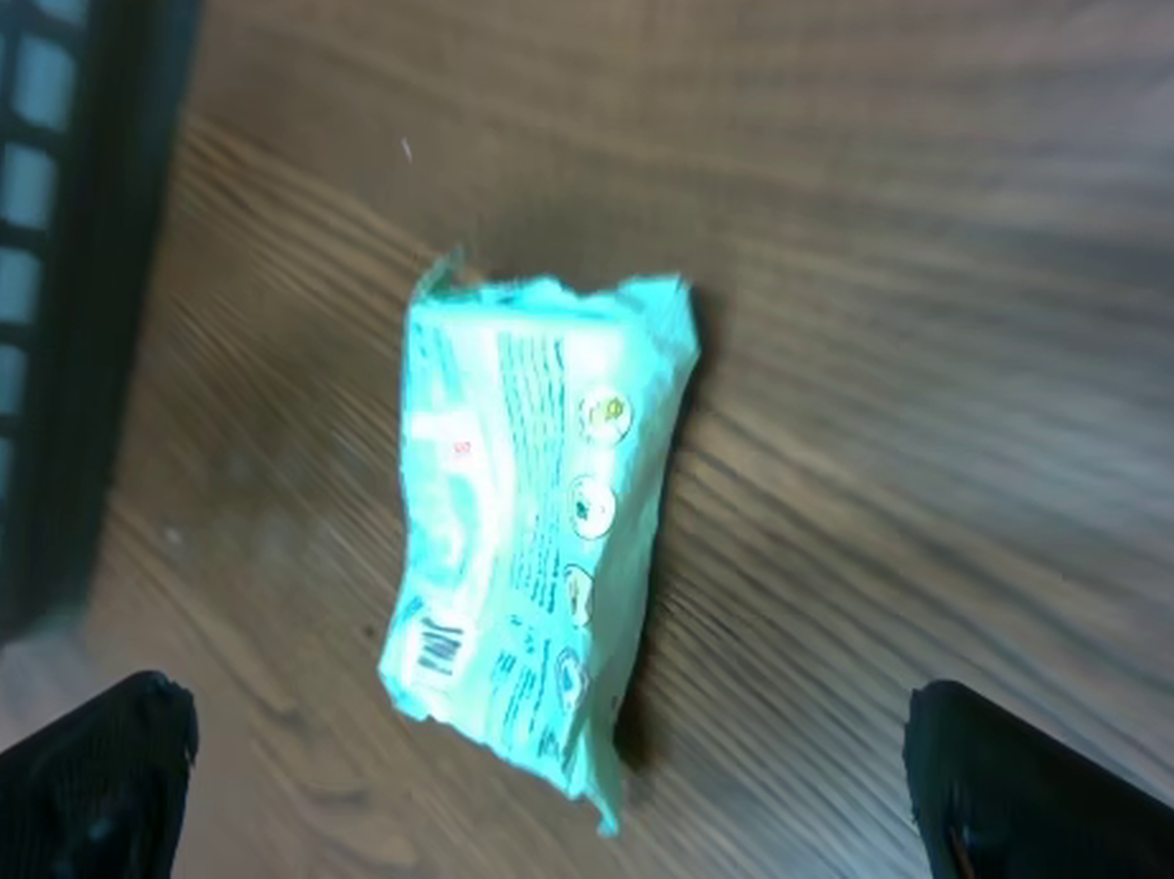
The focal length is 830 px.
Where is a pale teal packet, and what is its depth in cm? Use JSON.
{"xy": [550, 369], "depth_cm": 17.1}
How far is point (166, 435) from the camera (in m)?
0.334
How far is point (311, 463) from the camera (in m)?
0.273
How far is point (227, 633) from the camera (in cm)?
30.4
